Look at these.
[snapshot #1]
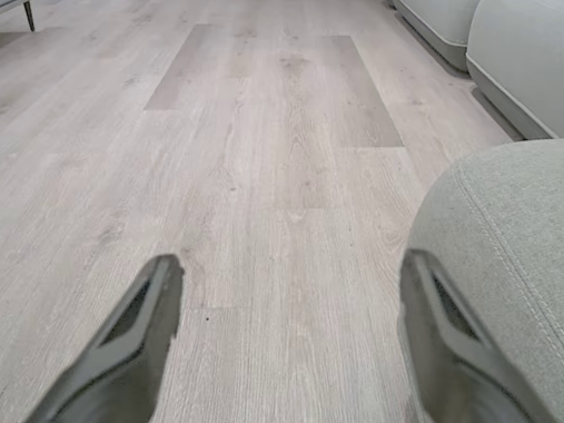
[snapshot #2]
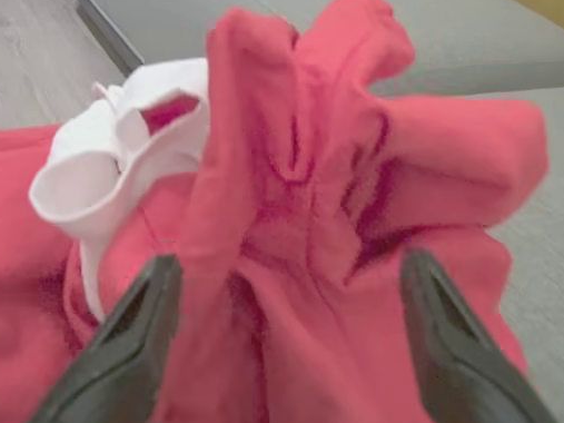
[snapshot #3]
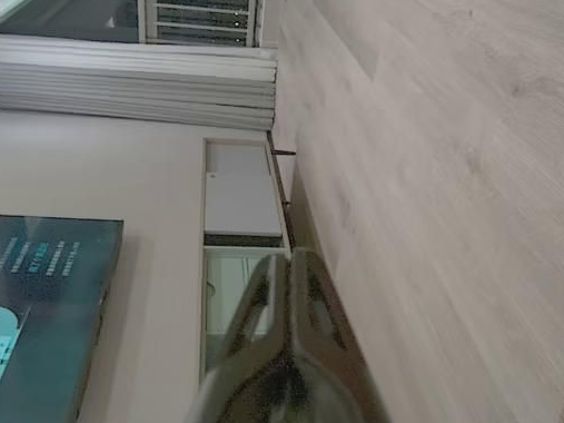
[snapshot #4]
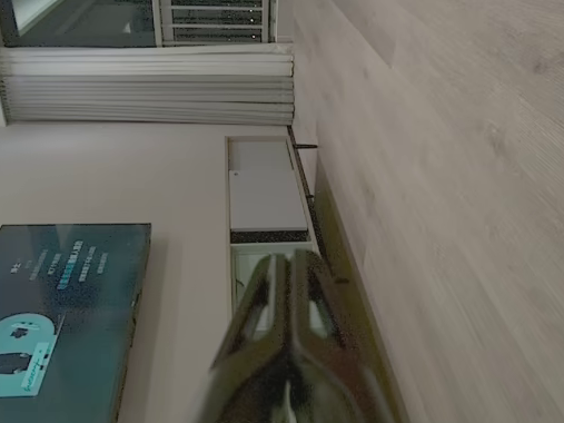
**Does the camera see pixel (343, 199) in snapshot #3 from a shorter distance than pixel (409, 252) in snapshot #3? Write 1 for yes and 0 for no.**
0

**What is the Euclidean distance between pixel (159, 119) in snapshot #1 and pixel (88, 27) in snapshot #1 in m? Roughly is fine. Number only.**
1.4

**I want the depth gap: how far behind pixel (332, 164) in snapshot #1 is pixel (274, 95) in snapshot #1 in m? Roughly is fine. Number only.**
0.5

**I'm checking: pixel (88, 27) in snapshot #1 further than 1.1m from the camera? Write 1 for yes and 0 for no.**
1

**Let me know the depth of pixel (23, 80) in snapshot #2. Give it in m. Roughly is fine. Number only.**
1.1

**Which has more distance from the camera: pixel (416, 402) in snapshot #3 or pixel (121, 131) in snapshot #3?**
pixel (121, 131) in snapshot #3

